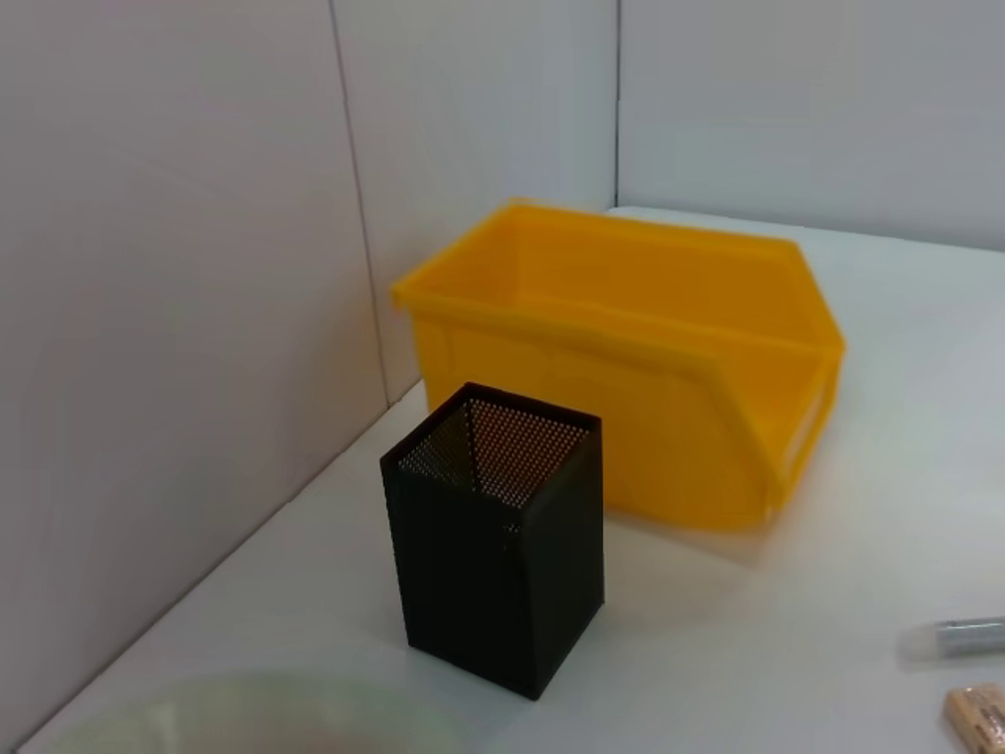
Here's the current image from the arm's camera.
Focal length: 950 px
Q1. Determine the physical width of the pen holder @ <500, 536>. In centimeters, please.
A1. 9.7 cm

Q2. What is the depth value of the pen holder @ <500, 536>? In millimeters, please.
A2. 384 mm

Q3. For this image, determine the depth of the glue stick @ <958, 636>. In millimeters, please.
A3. 433 mm

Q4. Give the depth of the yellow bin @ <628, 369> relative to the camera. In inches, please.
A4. 18.6 in

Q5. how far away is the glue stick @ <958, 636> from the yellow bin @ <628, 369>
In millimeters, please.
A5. 190 mm

